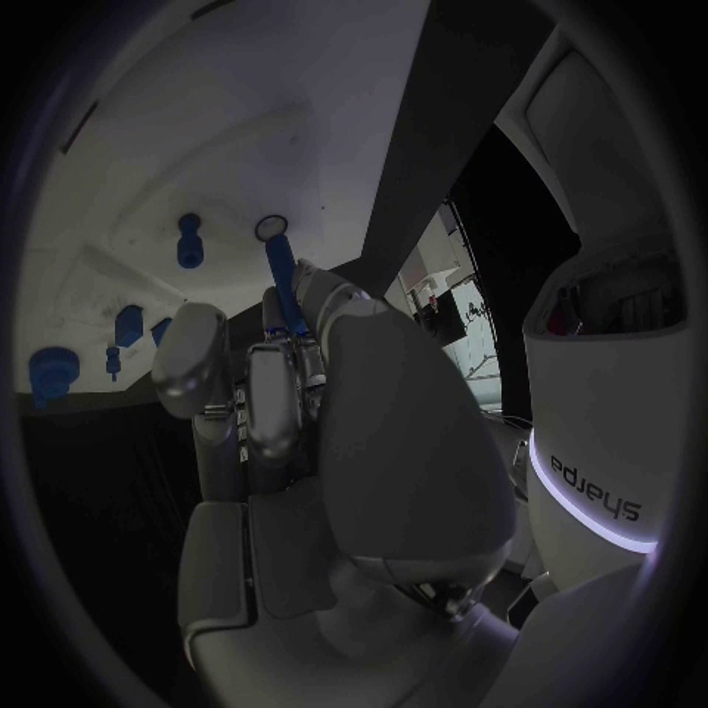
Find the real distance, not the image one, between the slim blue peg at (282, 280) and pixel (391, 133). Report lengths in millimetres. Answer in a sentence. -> Pixel (391, 133) lies at a distance from the slim blue peg at (282, 280) of about 104 millimetres.
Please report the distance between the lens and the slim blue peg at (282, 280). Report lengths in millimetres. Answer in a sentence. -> The slim blue peg at (282, 280) is at a depth of 131 millimetres.
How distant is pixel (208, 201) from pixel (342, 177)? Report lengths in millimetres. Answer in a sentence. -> The estimated distance from pixel (208, 201) to pixel (342, 177) is 78 millimetres.
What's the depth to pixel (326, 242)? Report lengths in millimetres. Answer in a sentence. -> Pixel (326, 242) sits 164 millimetres from the camera.
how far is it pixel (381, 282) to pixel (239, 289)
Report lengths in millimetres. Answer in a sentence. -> The estimated distance from pixel (239, 289) to pixel (381, 282) is 267 millimetres.
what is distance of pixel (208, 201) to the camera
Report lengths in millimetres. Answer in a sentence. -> The camera sees pixel (208, 201) at a depth of 72 millimetres.
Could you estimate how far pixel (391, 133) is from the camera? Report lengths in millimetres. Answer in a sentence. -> Relative to the camera, pixel (391, 133) sits at a depth of 86 millimetres.
